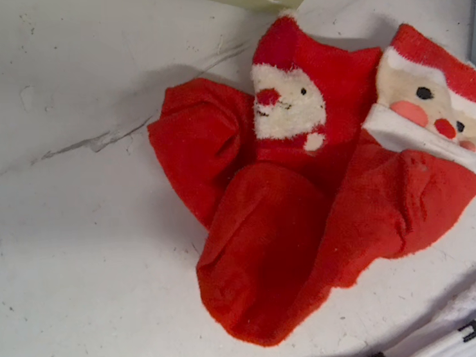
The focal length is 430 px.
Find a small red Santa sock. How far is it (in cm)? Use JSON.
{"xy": [410, 184], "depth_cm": 18.0}
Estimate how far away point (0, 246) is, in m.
0.201
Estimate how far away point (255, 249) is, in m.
0.183
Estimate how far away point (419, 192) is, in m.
0.180
